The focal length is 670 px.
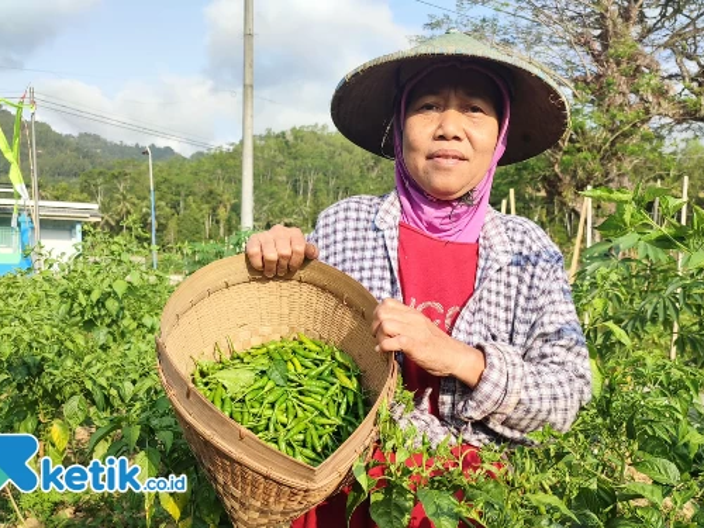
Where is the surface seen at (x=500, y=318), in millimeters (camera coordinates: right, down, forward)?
(345, 127, 1544)

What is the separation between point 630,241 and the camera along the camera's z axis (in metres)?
1.08

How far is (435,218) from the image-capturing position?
5.46 ft

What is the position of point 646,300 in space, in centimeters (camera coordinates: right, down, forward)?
(86, 11, 193)

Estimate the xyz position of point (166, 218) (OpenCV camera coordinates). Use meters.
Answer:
(-14.14, -3.44, 51.37)

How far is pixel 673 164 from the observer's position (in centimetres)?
1195

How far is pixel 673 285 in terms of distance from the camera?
3.80 feet

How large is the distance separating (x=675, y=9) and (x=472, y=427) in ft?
42.2

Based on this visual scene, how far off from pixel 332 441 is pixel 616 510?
55cm

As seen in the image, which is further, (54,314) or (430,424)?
(54,314)

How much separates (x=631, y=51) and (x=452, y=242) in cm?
1099

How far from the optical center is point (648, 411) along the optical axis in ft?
4.40

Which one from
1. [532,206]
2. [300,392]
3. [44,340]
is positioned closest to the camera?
[300,392]

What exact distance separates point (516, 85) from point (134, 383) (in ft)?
4.75

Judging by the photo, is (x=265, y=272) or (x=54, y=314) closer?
(x=265, y=272)

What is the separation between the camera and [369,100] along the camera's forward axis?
193 centimetres

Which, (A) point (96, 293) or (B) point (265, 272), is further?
(A) point (96, 293)

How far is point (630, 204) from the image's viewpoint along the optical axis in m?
1.13

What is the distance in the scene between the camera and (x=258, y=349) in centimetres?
163

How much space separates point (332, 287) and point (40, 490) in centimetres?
265

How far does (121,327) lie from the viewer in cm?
288

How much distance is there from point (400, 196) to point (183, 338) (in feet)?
2.15

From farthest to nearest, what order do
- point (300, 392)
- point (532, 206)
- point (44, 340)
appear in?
point (532, 206)
point (44, 340)
point (300, 392)
